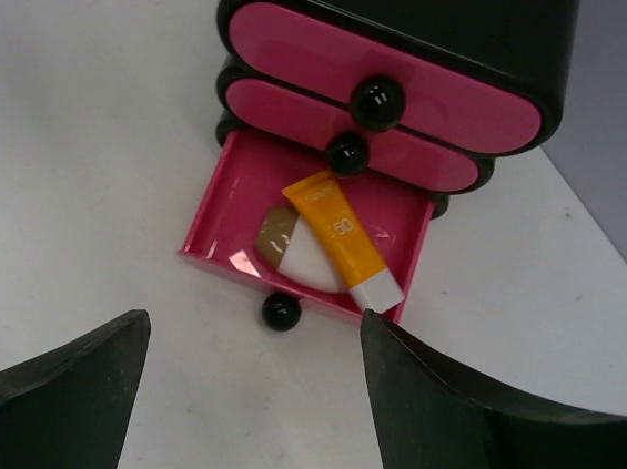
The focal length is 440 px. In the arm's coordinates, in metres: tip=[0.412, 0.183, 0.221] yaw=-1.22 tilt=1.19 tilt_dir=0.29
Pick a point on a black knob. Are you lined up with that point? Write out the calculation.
Black knob: at (378, 97)
Spot straight below the gripper: (225, 367)
Error right in the image ≈ 0.067 m
Error up in the image ≈ 0.126 m
Image right, in the arm's axes = (cos(yaw), sin(yaw)) = (cos(-1.22), sin(-1.22)) = (0.344, -0.939)
Image up, in the arm's axes = (-sin(yaw), cos(yaw)) = (0.939, 0.344)
Move = error right * image right + error up * image up = 0.067 * (0.344, -0.939) + 0.126 * (0.939, 0.344) = (0.141, -0.020) m
Goal = tip + move = (0.412, 0.183) + (0.141, -0.020) = (0.553, 0.163) m
Distance to move = sqrt(0.141^2 + (-0.020)^2) = 0.142 m
Lined up (within 0.02 m)? 0.142 >= 0.02, so no
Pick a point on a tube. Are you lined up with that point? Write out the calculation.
Tube: at (317, 196)
Spot straight below the gripper: (225, 367)
Error right in the image ≈ 0.063 m
Error up in the image ≈ 0.123 m
Image right, in the arm's axes = (cos(yaw), sin(yaw)) = (cos(-1.22), sin(-1.22)) = (0.344, -0.939)
Image up, in the arm's axes = (-sin(yaw), cos(yaw)) = (0.939, 0.344)
Move = error right * image right + error up * image up = 0.063 * (0.344, -0.939) + 0.123 * (0.939, 0.344) = (0.137, -0.017) m
Goal = tip + move = (0.412, 0.183) + (0.137, -0.017) = (0.549, 0.166) m
Distance to move = sqrt(0.137^2 + (-0.017)^2) = 0.138 m
Lined up (within 0.02 m)? 0.138 >= 0.02, so no
